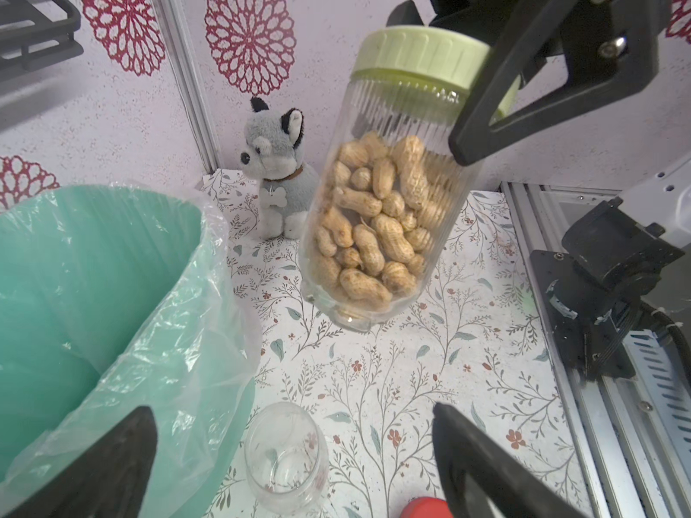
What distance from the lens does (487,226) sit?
0.61 meters

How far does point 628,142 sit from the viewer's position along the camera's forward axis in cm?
64.6

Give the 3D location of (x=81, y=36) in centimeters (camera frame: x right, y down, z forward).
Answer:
(-44.8, -35.7, 42.7)

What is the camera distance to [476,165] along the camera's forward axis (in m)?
0.15

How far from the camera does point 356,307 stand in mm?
165

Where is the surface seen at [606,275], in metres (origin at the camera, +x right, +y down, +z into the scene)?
(0.311, 0.018, 0.406)

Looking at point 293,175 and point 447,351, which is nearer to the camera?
point 447,351

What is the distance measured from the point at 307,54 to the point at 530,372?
651 mm

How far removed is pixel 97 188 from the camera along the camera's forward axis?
238 millimetres

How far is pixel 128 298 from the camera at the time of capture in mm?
286

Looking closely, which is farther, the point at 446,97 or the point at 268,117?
the point at 268,117

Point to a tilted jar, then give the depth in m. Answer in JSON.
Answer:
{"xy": [359, 309], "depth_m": 0.165}

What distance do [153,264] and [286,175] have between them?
0.888 ft

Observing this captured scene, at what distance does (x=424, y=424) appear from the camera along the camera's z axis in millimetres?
365

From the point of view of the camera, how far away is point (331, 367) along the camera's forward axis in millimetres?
406

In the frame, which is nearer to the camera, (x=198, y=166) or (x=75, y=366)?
(x=75, y=366)

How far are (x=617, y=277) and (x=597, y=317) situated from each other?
0.07 m

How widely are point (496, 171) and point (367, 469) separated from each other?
631mm
